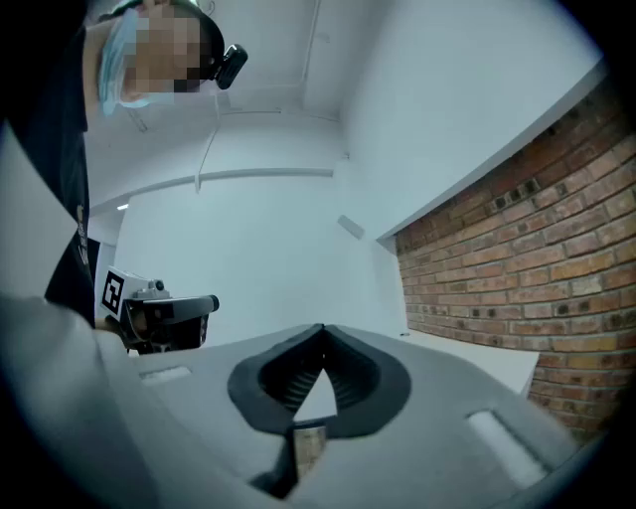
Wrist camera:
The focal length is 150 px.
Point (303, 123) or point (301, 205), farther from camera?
point (303, 123)
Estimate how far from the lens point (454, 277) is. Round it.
0.6 m
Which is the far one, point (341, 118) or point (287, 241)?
point (341, 118)
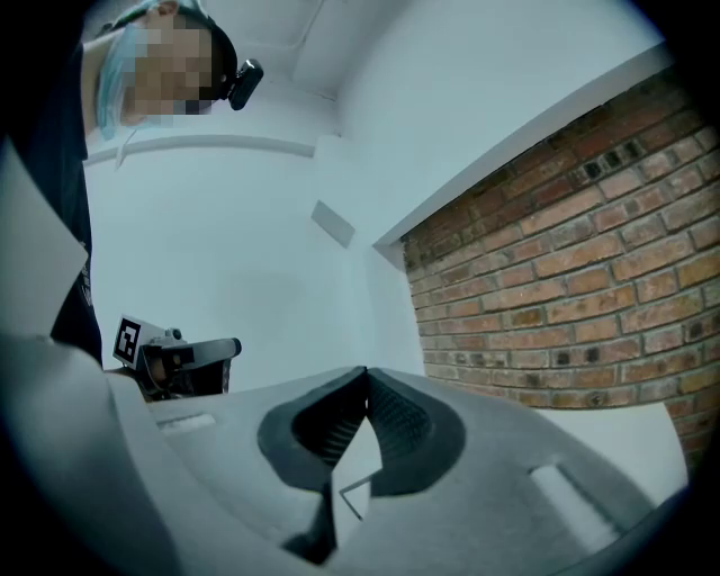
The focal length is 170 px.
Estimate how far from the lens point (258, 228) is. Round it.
0.7 m
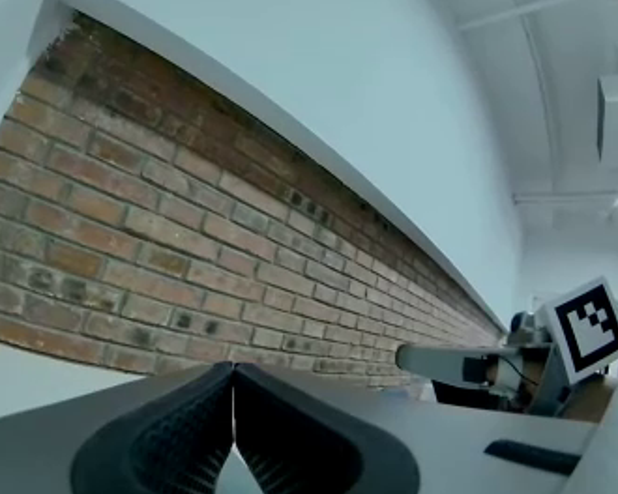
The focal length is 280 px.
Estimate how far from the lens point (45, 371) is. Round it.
0.3 m
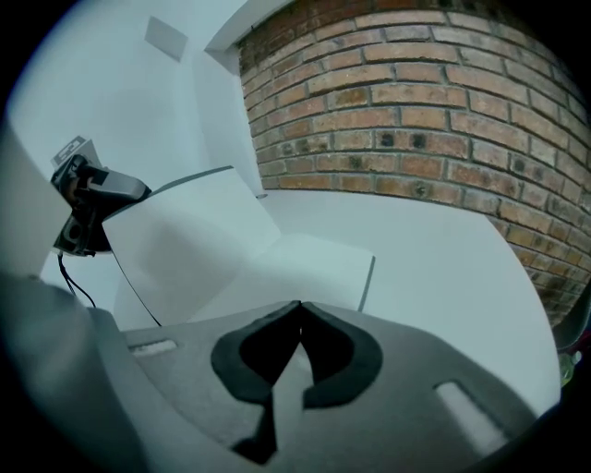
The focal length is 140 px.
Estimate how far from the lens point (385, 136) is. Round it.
0.3 m
